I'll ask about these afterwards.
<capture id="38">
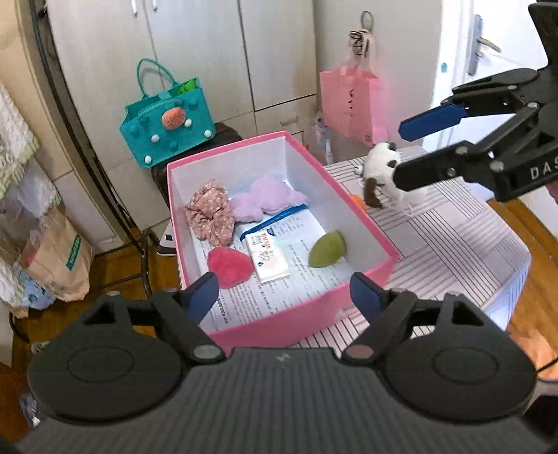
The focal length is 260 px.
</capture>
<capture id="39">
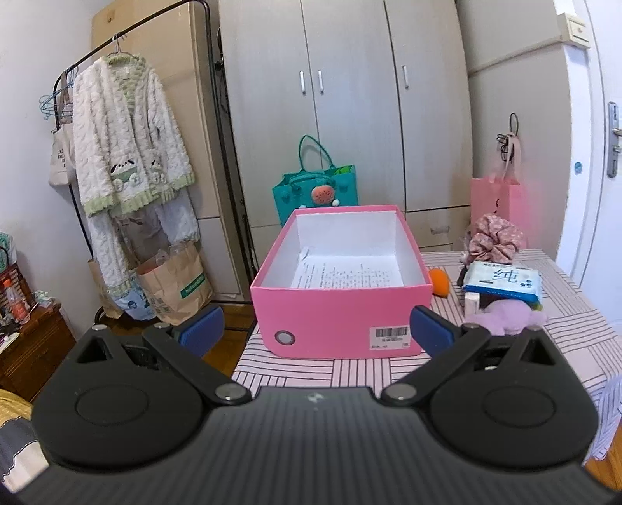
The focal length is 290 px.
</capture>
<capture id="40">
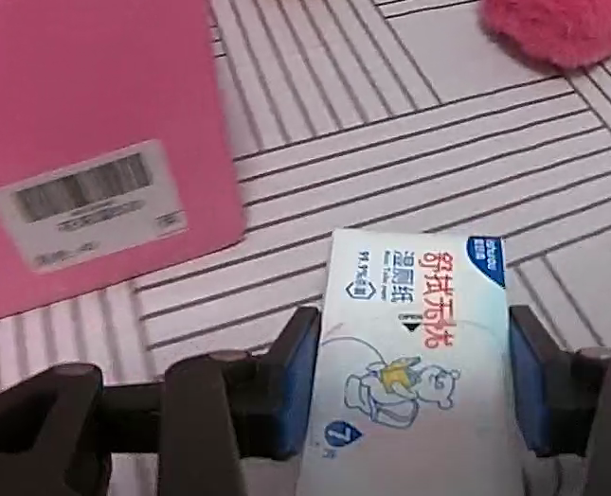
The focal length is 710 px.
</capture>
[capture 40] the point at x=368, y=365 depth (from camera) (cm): 14.2
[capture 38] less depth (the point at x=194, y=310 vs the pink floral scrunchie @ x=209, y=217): point at x=194, y=310
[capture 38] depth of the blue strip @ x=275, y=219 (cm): 41.6
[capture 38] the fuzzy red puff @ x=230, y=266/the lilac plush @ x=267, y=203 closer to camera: fuzzy red puff
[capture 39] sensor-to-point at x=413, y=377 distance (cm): 6.5
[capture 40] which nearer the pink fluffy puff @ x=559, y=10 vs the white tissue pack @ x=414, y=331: white tissue pack
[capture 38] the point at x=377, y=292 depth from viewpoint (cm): 10.8
